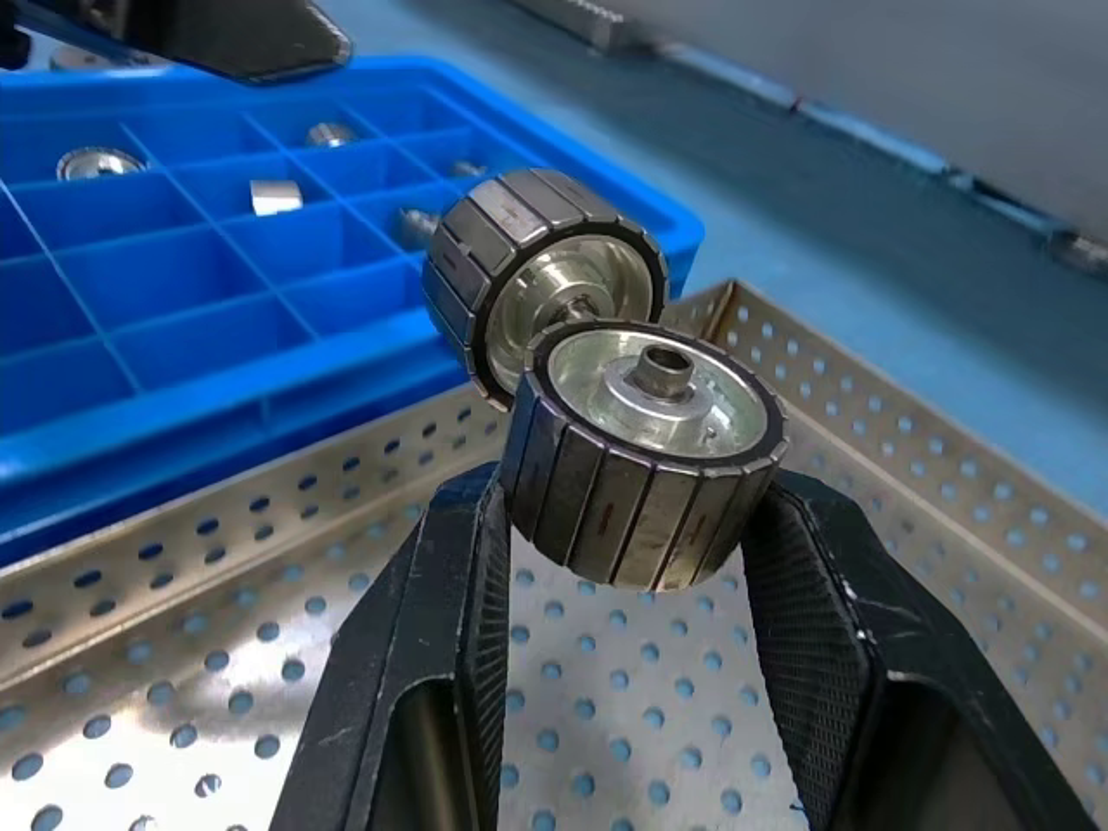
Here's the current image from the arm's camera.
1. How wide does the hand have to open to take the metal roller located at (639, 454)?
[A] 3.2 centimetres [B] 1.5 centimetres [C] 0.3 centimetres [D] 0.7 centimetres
A
